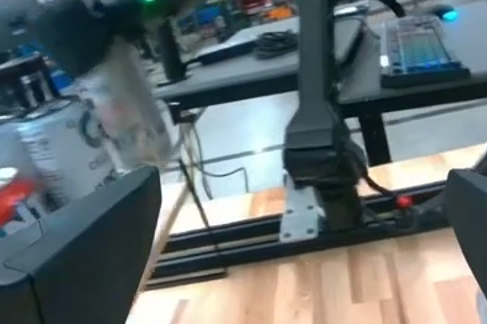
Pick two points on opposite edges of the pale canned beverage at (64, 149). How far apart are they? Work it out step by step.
Physical span ≈ 5.6 cm
Edges: (37, 164), (102, 131)
Apparent span = √((102 − 37)² + (164 − 131)²) = 73 px
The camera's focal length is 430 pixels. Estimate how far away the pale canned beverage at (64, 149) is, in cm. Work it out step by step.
Distance from the camera = focal length × physical span / apparent span = 430 × 5.6 / 73 = 33.0 cm
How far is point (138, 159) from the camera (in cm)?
41.1
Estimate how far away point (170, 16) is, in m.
0.369
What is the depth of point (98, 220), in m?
0.075
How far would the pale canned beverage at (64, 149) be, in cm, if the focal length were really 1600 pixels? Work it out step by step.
Distance from the camera = focal length × physical span / apparent span = 1600 × 5.6 / 73 = 122.7 cm
